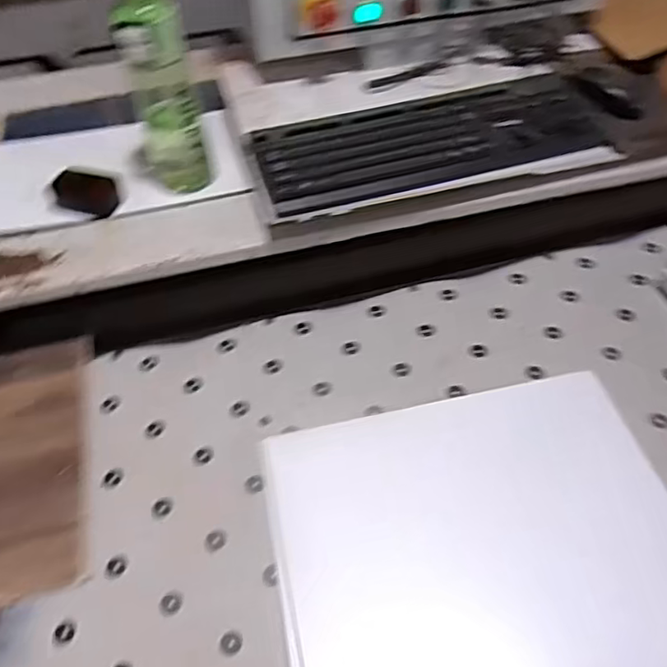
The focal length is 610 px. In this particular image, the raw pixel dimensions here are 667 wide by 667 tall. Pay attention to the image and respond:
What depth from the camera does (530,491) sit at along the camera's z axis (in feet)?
2.06

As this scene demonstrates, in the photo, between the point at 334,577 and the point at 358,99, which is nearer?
the point at 334,577

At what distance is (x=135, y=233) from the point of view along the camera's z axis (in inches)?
28.73

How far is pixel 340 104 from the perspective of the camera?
0.83 meters

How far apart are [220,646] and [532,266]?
0.60m

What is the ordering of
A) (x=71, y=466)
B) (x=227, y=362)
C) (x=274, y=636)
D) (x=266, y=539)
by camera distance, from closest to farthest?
(x=274, y=636)
(x=266, y=539)
(x=71, y=466)
(x=227, y=362)

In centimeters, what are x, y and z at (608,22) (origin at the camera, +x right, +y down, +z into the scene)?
(37.9, -42.9, 85.7)

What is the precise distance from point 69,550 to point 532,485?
47.7 cm

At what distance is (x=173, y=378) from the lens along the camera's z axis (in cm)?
73.5

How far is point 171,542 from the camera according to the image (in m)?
0.61

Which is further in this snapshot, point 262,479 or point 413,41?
point 413,41

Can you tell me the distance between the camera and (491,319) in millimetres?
773

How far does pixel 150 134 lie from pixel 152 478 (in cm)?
40.7

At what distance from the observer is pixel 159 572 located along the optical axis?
595 millimetres

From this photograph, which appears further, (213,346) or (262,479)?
(213,346)

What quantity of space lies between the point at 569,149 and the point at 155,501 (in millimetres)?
651

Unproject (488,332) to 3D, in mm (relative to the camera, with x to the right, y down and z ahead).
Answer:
(192, -1, 762)

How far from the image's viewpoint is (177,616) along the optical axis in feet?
1.86

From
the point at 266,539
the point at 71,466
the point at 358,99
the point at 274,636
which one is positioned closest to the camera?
the point at 274,636

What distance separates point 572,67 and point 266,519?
28.39 inches

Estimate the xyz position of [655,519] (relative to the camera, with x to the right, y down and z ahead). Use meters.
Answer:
(0.310, 0.179, 0.589)

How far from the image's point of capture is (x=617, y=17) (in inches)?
33.32

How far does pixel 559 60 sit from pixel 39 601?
0.93 m
